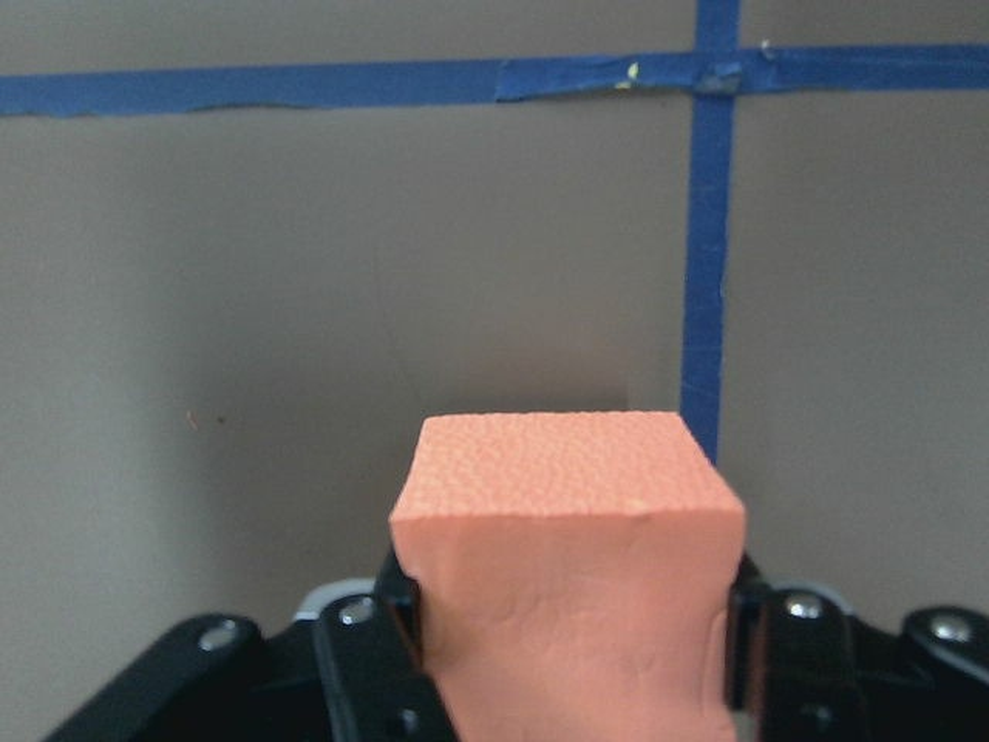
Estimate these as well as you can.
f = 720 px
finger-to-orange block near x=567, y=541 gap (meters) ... 0.037
